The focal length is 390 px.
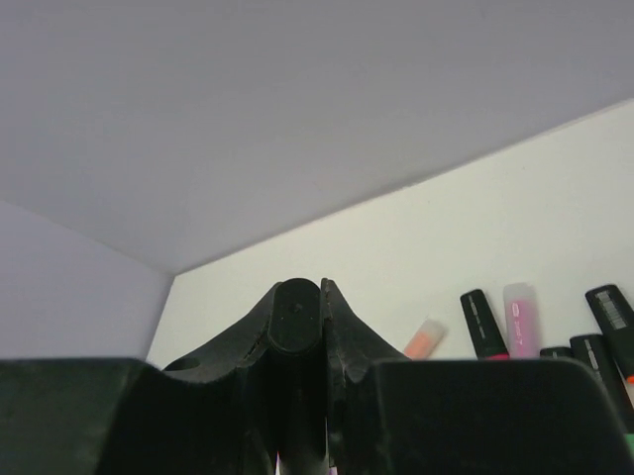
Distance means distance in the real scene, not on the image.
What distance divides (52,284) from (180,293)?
242 mm

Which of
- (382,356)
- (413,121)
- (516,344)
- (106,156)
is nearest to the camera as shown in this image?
(382,356)

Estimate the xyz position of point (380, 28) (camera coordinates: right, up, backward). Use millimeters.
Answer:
(58, 199, -364)

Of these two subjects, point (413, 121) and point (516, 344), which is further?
point (413, 121)

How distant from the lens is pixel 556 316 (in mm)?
335

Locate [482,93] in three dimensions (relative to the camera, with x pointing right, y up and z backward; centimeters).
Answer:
(17.2, 15.4, -40.7)

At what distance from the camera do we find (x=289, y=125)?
487mm

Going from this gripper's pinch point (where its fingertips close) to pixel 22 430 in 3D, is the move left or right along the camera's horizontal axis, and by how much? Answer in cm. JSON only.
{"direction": "left", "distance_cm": 1.8}

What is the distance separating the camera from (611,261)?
12.88 inches

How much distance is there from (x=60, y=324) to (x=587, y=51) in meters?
0.897

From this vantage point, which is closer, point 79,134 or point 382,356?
point 382,356

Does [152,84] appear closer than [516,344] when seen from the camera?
No

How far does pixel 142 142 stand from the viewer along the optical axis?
1.825 feet

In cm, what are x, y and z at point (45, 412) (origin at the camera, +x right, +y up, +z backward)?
(-2.2, -1.4, -3.1)

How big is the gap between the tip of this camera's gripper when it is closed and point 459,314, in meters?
0.295

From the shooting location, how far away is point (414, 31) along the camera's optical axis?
361mm

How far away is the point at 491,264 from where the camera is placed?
0.399 metres

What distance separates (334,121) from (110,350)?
663 mm

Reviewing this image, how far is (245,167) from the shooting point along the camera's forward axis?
0.571 meters

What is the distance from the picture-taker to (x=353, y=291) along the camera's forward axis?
20.27 inches

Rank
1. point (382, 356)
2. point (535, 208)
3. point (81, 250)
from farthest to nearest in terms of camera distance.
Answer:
point (81, 250) > point (535, 208) > point (382, 356)

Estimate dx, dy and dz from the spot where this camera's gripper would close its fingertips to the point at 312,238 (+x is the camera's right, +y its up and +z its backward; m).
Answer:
(-0.005, 0.021, -0.486)

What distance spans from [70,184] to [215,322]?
35.2 cm

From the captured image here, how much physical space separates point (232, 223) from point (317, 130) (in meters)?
0.294

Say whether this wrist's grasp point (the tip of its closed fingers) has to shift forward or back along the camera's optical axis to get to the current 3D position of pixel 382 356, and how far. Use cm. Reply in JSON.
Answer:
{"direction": "back", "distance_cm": 7.1}

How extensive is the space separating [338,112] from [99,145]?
36.9cm

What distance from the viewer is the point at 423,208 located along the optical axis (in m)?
0.502
